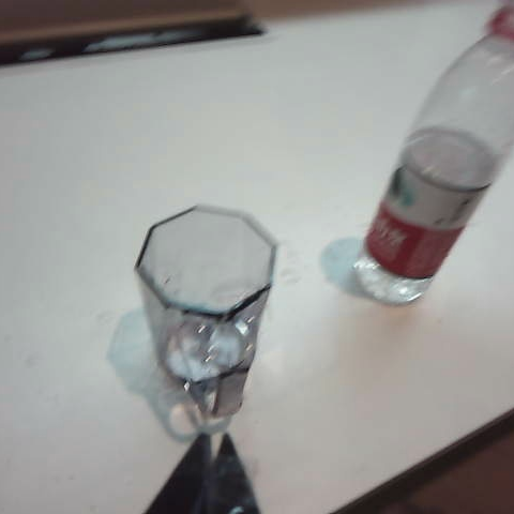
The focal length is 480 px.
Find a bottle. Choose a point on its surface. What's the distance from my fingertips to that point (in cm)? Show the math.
Where the fingertips would meet: pixel (214, 453), depth ≈ 9.5 cm
Bottle: pixel (465, 131), depth ≈ 28.8 cm
Forward = object depth - fingertip depth = 28.8 - 9.5 = 19.3 cm
Right of the fingertips ≈ 12.9 cm
Down from the fingertips ≈ -11.3 cm
Total distance = sqrt(forward^2 + right^2 + down^2) = sqrt(19.3^2 + 12.9^2 + (-11.3)^2) = 25.8 cm
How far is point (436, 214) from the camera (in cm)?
32.6
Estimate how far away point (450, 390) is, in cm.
35.8
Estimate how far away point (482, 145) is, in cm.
28.9
